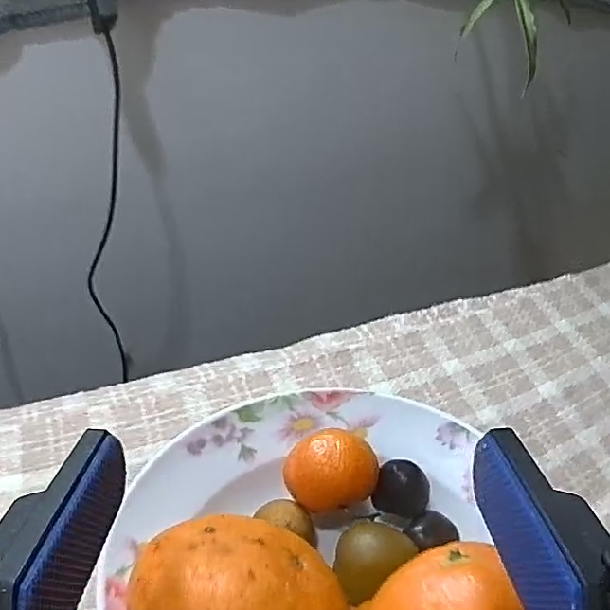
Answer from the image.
the orange at [329, 468] grasp width	1.5 inches
